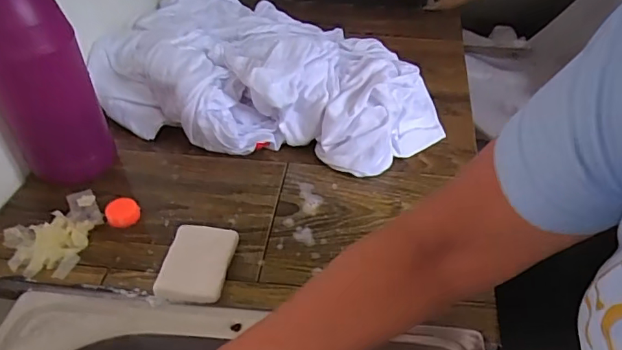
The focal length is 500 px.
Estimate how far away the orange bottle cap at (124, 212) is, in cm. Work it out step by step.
Endpoints: (104, 212), (140, 212)
Physical size ~ 3.7 cm
Apparent size = 140 - 104 = 36 px
Depth = focal length * physical size / apparent size = 500 * 3.7 / 36 = 51.4 cm
